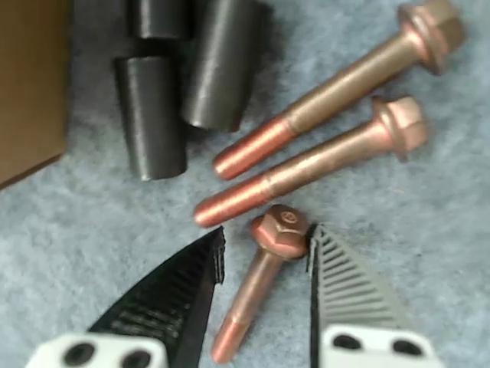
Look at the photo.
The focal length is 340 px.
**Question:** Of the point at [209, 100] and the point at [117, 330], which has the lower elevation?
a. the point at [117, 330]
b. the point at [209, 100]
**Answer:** b.

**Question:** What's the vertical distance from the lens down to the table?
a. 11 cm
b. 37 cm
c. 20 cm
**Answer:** a.

